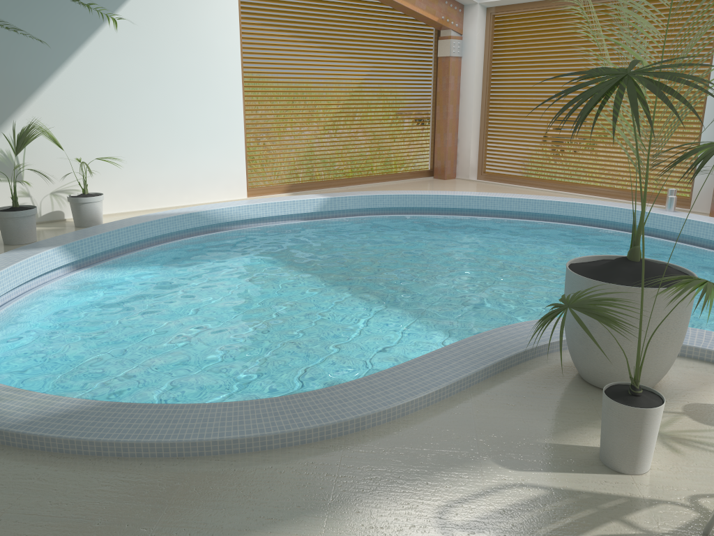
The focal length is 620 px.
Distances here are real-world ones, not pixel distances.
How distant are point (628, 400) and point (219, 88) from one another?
7.52m

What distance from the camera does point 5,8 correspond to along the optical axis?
6940mm

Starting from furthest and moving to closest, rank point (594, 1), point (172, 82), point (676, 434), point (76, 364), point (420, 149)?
point (420, 149) > point (594, 1) > point (172, 82) > point (76, 364) > point (676, 434)

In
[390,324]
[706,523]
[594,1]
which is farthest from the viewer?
[594,1]

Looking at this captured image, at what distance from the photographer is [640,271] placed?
3224 mm

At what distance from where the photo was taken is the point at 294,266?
6763mm

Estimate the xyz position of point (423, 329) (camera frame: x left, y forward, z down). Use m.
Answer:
(-0.53, 4.96, 0.50)

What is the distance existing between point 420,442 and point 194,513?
3.47ft

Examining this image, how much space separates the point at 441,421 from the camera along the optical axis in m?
3.07

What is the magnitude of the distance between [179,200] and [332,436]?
21.4 feet

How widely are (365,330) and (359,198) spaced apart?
468 centimetres

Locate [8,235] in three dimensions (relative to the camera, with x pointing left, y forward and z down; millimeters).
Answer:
(3684, 6528, -342)

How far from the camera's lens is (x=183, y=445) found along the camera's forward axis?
108 inches

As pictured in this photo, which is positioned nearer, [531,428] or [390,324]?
[531,428]

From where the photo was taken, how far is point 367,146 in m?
16.6

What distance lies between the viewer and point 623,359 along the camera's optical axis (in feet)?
10.5

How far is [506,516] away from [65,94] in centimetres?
726

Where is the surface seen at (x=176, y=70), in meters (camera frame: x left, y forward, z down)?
(2.43, 8.29, -2.65)

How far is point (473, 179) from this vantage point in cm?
1158

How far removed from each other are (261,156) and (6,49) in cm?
986

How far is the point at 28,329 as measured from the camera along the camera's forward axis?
4.94m

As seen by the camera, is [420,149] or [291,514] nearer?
[291,514]

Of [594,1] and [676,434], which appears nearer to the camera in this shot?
[676,434]
